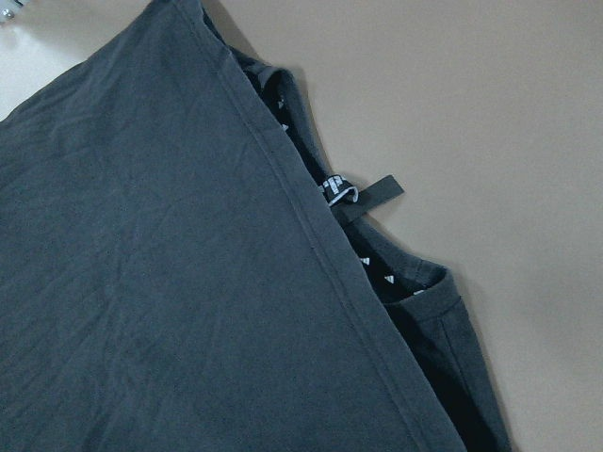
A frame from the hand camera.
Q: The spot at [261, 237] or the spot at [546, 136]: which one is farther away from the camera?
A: The spot at [261, 237] lies farther out.
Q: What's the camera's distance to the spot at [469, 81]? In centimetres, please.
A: 27.5 centimetres.
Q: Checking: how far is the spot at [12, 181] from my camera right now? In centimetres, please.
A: 39.5 centimetres or so.
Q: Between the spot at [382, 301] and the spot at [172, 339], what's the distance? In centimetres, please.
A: I'd say 14.9 centimetres.
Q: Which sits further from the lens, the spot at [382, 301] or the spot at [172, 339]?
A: The spot at [172, 339] is farther.
